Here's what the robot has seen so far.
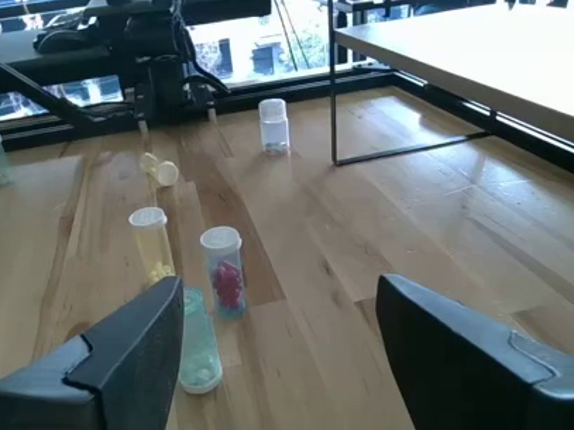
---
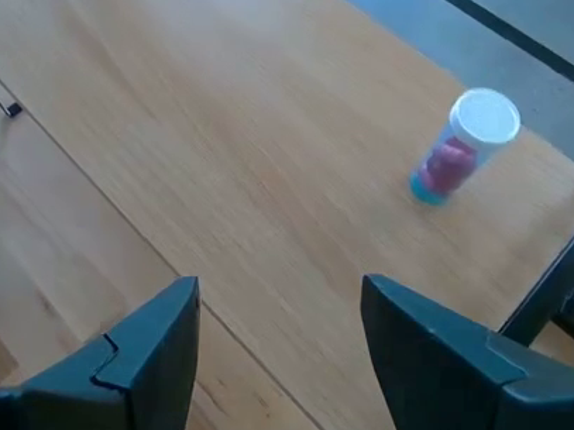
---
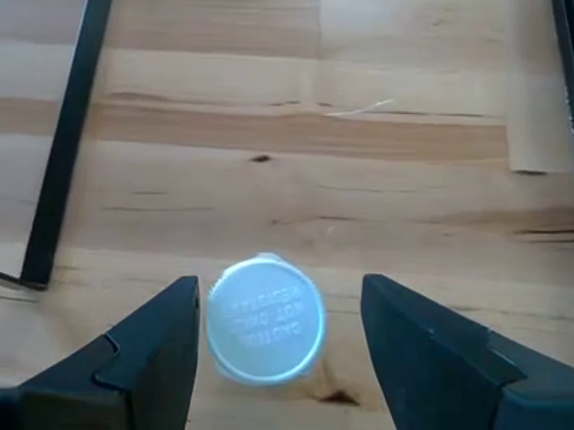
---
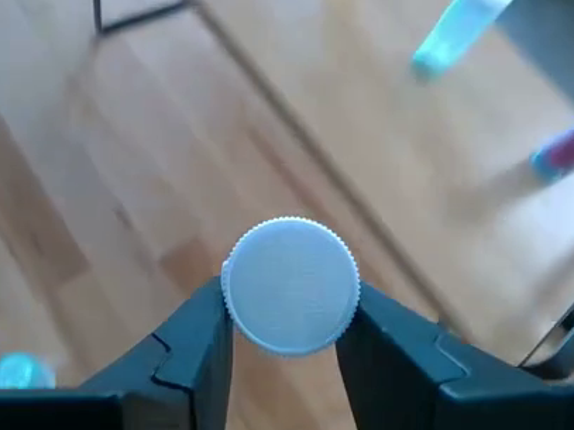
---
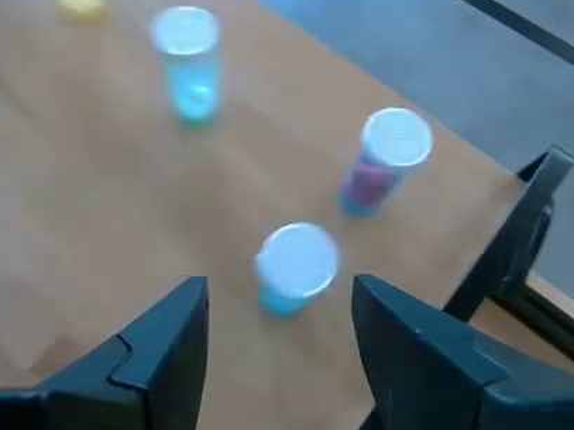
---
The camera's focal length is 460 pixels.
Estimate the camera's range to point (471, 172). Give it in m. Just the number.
0.254
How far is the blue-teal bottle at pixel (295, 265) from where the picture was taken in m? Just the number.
0.167
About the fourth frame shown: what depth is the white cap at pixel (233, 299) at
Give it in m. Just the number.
0.086
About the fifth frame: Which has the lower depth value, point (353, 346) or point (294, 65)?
point (353, 346)
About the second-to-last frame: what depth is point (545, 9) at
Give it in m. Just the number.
1.898
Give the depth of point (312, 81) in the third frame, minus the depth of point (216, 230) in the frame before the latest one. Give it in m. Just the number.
-0.182
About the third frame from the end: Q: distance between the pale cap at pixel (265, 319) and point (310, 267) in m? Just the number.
0.070
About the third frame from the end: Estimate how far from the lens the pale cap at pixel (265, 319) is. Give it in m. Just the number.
0.099
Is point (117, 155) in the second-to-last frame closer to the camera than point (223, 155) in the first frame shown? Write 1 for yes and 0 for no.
1
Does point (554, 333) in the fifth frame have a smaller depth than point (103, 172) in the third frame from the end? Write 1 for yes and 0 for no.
0
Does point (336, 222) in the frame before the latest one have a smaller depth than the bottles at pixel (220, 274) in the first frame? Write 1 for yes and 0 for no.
0
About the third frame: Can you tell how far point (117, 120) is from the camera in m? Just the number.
0.183
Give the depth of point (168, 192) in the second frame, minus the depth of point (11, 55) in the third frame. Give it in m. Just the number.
0.044
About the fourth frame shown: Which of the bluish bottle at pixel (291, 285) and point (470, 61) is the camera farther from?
point (470, 61)
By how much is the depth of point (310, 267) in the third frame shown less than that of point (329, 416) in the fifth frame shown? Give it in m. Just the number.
0.034
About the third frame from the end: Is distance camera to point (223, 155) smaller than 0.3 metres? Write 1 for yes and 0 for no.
1
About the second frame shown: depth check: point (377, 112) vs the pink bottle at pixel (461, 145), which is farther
point (377, 112)
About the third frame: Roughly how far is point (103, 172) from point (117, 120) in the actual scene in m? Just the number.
0.024
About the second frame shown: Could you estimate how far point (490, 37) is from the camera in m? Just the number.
1.716
